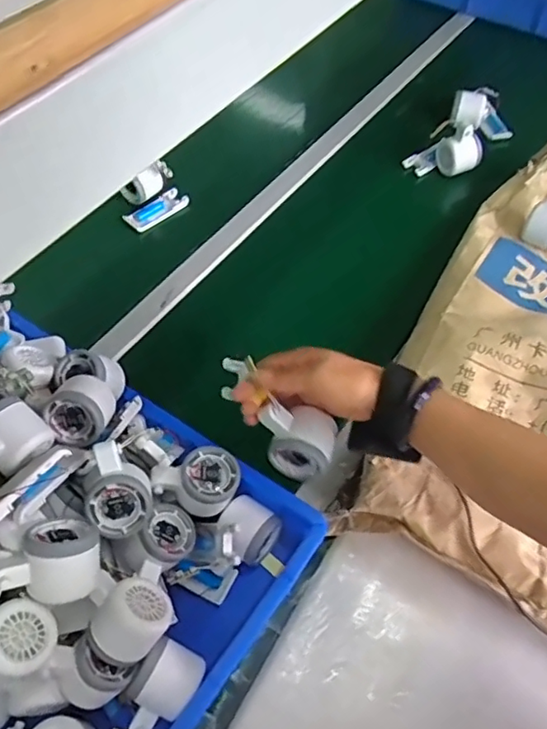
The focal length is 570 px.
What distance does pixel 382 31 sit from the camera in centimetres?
141.0

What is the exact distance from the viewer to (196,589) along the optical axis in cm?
56.6

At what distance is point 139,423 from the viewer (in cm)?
61.7

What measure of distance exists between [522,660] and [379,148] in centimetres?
79.3

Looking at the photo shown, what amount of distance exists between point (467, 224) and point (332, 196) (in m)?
0.238

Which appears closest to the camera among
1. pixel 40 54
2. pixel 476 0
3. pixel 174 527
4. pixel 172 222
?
pixel 40 54

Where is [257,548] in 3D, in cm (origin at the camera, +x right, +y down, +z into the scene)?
(-1.6, 18.7, 56.0)

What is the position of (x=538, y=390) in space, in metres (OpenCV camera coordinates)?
(0.291, 0.029, 0.623)

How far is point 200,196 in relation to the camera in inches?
37.40

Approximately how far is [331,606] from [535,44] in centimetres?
106.7

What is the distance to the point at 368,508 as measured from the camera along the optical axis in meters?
0.566

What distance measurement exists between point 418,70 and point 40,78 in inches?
45.69

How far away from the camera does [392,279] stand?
2.941 ft

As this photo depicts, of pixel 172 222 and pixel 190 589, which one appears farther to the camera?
pixel 172 222

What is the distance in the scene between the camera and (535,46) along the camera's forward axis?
1.078 metres

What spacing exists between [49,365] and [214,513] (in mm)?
238

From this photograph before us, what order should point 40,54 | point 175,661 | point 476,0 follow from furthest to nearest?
point 476,0
point 175,661
point 40,54

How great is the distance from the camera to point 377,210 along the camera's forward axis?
0.945 m

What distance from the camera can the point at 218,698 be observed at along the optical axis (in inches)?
20.12

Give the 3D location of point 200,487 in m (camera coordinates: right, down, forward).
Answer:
(-0.069, 0.118, 0.534)

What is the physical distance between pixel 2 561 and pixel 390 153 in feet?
2.792

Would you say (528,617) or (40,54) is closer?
(40,54)
